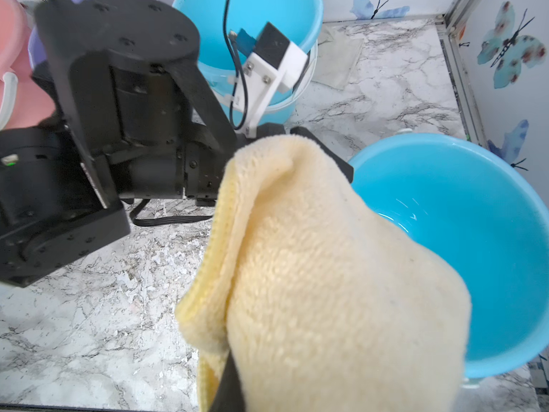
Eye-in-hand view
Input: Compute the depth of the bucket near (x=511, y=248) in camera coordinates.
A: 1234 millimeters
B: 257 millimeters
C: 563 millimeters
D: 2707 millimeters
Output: B
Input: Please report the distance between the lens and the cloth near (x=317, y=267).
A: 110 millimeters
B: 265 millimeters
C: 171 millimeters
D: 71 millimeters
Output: D
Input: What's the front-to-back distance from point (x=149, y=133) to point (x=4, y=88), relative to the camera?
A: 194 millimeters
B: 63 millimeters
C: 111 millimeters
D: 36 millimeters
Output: A
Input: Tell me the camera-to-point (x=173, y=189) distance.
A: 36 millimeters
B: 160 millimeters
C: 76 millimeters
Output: B
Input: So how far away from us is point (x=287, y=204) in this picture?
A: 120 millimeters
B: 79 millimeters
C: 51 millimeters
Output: B
